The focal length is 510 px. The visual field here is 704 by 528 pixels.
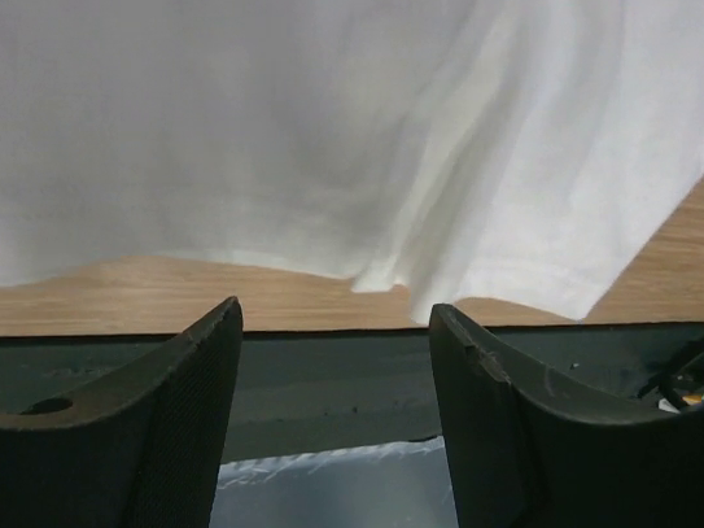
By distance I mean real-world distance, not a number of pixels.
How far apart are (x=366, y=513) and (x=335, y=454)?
0.387 ft

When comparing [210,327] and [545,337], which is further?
[545,337]

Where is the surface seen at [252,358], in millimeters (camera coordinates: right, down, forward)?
(-40, 38, 204)

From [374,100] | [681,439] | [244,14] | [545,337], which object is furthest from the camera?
[545,337]

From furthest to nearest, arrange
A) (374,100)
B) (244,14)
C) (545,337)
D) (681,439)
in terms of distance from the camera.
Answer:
1. (545,337)
2. (374,100)
3. (244,14)
4. (681,439)

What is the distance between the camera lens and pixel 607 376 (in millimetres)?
335

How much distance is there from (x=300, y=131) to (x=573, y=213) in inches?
4.43

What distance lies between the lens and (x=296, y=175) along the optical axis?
0.143 m

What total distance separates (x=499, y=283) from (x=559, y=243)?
2.8cm

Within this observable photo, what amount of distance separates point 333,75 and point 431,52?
0.025 metres

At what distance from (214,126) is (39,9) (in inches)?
1.65

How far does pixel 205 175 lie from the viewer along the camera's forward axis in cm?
13.4

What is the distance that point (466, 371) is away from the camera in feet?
0.350

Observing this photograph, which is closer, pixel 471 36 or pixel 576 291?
pixel 471 36

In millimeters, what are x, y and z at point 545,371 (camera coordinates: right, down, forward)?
(35, 20, 93)

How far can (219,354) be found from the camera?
0.398 feet

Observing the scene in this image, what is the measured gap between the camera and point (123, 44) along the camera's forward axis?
0.104 m

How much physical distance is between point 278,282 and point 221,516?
0.215 m

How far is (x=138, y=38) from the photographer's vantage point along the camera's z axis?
0.104m

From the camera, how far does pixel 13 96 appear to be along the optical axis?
10.6 centimetres

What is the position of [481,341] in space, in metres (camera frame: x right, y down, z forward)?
(0.027, 0.016, 0.109)

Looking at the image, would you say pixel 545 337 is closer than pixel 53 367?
No

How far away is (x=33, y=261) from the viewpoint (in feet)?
0.459
